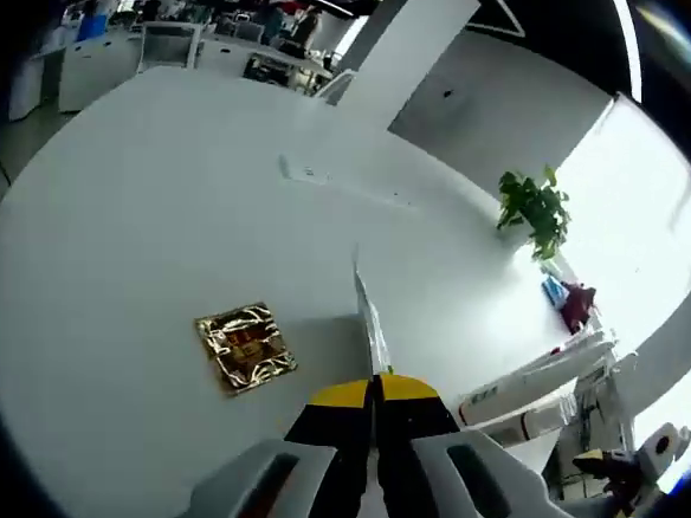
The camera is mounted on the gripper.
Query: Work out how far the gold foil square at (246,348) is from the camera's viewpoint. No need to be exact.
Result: Looks like 17 centimeters.
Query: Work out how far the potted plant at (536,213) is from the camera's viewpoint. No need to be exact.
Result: Looks like 70 centimeters.
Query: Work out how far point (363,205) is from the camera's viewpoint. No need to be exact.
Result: Looks like 41 centimeters.
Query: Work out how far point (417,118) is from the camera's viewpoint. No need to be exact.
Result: Looks like 294 centimeters.
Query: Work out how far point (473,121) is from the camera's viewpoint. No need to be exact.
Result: Looks like 231 centimeters.
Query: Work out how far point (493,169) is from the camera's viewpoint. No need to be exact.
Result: Looks like 221 centimeters.
